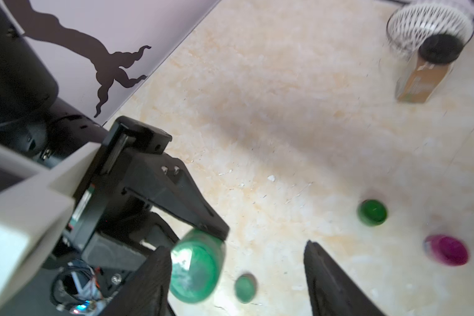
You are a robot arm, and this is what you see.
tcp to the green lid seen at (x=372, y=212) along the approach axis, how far About 155mm, forward only.
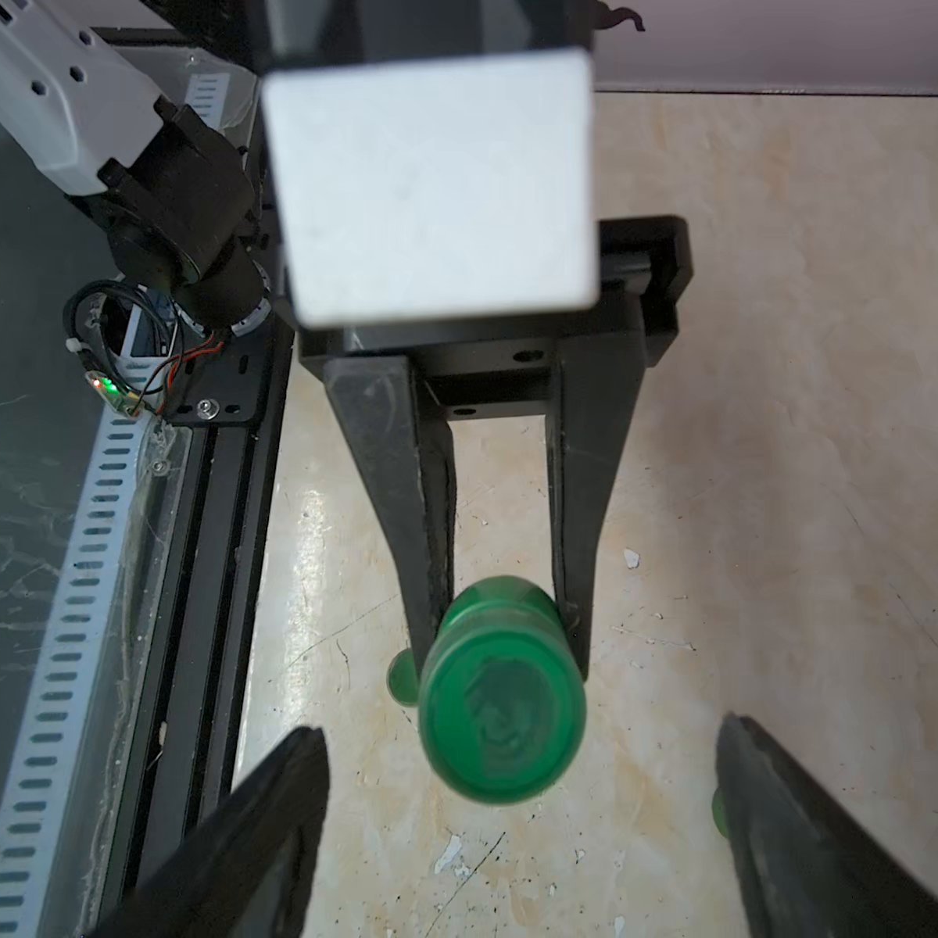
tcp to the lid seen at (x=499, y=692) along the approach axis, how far About 9mm, forward only.
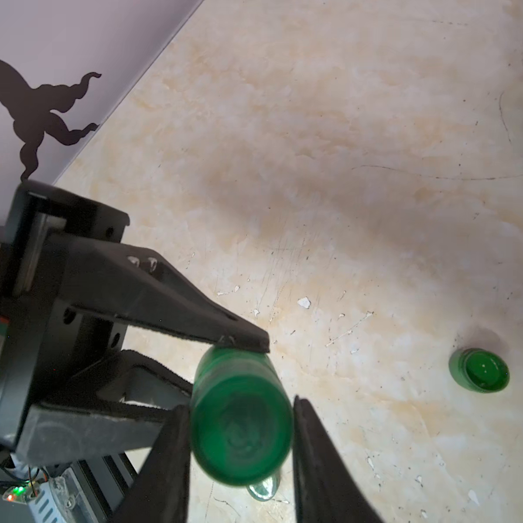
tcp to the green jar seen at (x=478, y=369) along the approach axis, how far About 116mm, forward only.
